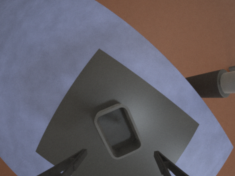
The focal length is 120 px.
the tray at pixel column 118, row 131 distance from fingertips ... 11 cm
